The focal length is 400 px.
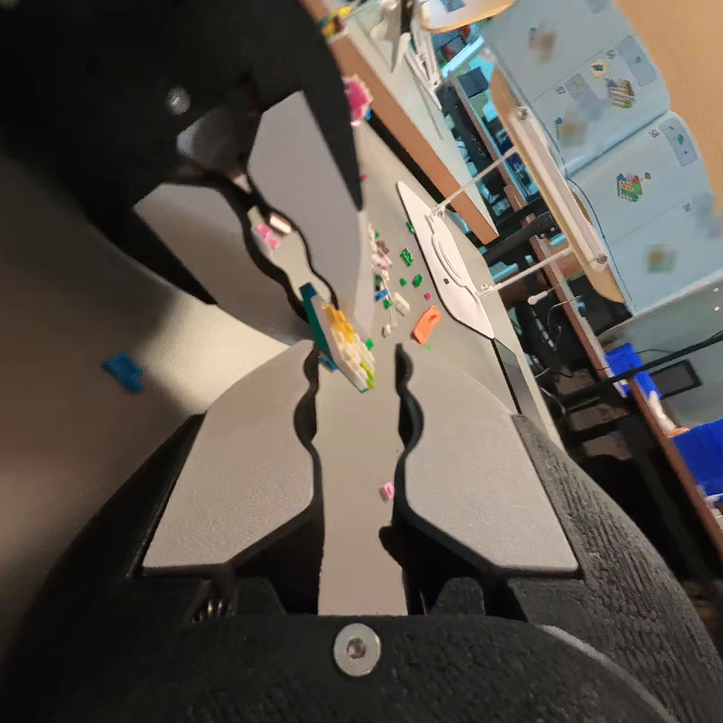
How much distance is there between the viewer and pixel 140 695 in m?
0.04

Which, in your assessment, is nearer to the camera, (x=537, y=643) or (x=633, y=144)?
(x=537, y=643)

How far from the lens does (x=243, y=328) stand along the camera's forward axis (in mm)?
207

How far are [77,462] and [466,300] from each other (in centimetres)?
51.4

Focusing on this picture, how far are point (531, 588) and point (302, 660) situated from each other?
0.03 m

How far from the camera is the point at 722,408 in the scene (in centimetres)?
307.1

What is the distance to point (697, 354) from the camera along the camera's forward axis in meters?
3.27

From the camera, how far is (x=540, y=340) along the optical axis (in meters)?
2.75

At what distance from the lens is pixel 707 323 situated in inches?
130.38

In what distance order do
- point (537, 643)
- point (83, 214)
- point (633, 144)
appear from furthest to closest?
point (633, 144)
point (83, 214)
point (537, 643)

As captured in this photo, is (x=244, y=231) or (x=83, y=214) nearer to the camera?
(x=244, y=231)

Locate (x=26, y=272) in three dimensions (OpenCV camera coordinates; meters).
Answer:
(-0.113, -0.030, 0.137)

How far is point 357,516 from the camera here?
0.685 feet

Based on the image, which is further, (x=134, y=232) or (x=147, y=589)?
(x=134, y=232)

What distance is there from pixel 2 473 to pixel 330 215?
0.404ft

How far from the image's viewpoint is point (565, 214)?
479mm

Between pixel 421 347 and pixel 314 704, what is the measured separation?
86 millimetres

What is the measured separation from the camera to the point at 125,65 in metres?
0.11

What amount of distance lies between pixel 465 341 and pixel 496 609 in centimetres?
44.7

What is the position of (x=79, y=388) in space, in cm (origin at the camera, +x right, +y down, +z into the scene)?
(-9.4, 0.9, 13.4)

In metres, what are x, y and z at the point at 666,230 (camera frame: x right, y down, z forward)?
(0.358, -0.153, 0.475)

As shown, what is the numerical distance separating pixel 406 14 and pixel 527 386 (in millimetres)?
577

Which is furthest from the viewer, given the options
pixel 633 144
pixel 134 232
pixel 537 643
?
pixel 633 144
